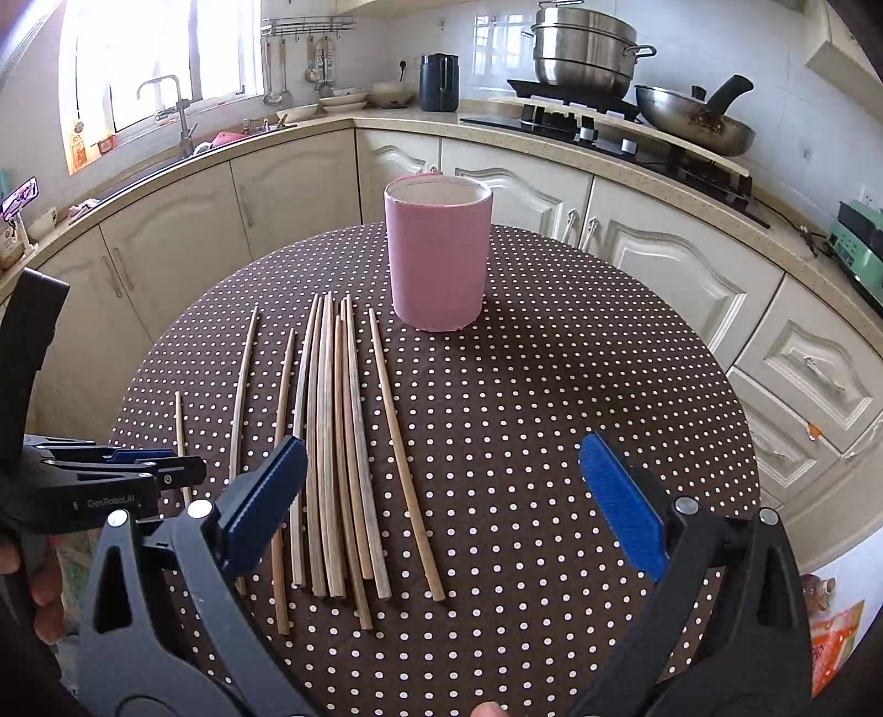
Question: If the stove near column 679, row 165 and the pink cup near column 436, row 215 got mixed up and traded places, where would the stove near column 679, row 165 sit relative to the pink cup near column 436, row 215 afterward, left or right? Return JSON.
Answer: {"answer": "left"}

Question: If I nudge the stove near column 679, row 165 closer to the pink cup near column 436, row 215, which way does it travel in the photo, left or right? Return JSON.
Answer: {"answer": "left"}

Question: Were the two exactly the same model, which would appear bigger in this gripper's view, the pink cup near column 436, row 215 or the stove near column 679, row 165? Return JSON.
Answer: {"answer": "the pink cup"}

